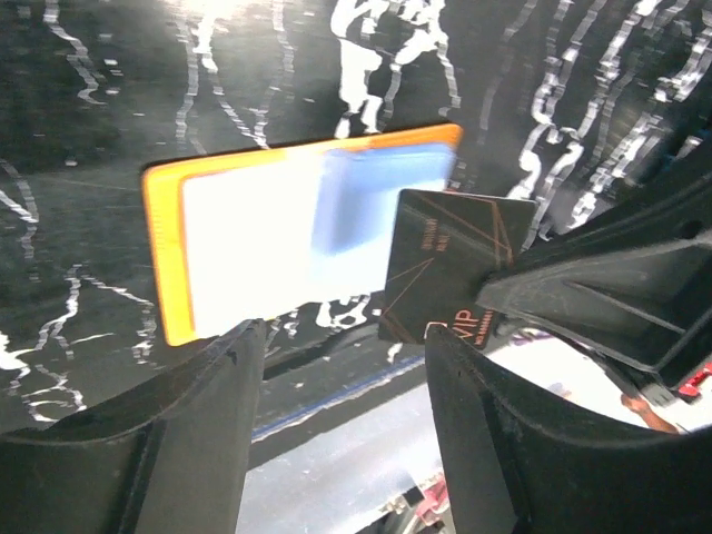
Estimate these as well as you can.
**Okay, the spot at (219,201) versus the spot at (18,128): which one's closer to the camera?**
the spot at (18,128)

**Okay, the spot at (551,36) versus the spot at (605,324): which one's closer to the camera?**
the spot at (605,324)

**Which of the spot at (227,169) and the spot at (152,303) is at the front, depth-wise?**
the spot at (227,169)

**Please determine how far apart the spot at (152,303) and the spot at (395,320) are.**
about 11.4 cm

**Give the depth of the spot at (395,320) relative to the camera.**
about 21.3 cm

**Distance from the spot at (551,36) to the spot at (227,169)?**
about 18.1 cm

